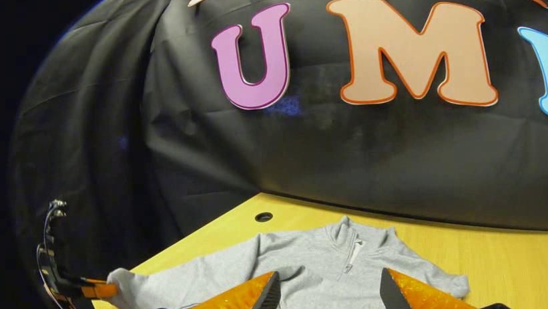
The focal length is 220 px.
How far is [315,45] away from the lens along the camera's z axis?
0.451m

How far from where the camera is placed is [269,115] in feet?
1.962

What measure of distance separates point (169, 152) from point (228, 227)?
49.8 cm

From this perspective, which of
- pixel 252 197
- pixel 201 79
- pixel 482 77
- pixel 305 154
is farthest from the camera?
pixel 252 197

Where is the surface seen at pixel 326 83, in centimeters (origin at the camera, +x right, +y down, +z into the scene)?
(11.4, -19.2, 47.4)

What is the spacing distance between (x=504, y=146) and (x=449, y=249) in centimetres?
30.0

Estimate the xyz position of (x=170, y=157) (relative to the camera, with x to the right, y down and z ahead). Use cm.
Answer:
(-46.6, -0.2, 88.3)

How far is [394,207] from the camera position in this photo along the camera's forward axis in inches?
18.46

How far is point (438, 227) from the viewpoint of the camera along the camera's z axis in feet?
1.278

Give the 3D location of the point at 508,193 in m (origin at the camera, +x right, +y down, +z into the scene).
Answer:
(0.524, 0.076, 0.257)

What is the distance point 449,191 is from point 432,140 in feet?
0.485

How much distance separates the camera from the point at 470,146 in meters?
0.318

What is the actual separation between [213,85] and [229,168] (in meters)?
0.332

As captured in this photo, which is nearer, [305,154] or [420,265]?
[420,265]

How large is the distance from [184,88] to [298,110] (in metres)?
0.479

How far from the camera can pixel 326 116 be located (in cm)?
50.7

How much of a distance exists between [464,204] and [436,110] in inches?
10.50

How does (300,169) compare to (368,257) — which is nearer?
(368,257)

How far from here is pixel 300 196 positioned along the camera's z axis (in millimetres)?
657

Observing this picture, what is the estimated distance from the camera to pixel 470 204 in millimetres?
333

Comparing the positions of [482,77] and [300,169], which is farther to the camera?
[300,169]

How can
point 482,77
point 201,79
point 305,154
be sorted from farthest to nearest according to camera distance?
point 201,79, point 305,154, point 482,77

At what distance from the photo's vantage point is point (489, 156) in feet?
0.948
